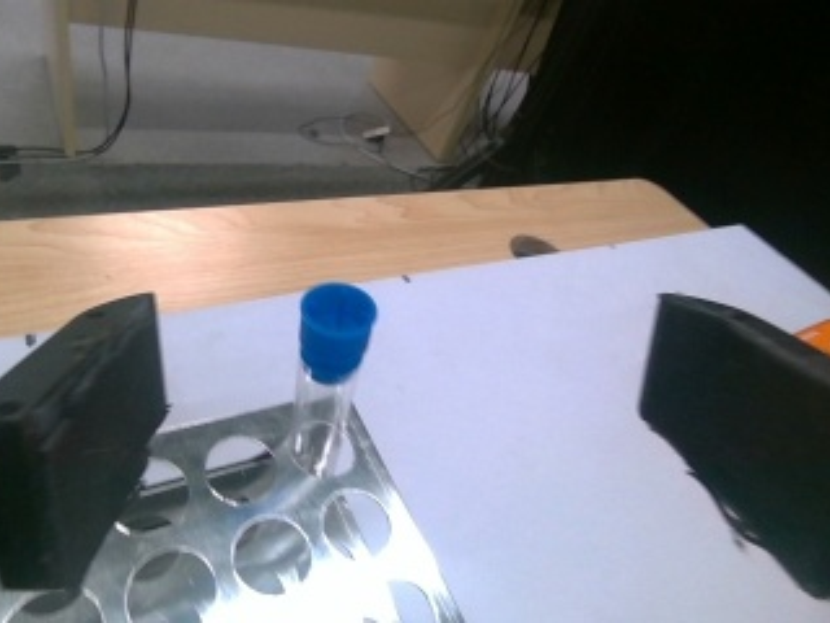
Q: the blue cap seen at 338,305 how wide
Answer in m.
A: 0.014 m.
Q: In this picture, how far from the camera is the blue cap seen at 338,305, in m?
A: 0.123 m.
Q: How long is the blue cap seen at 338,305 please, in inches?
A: 0.9 in.
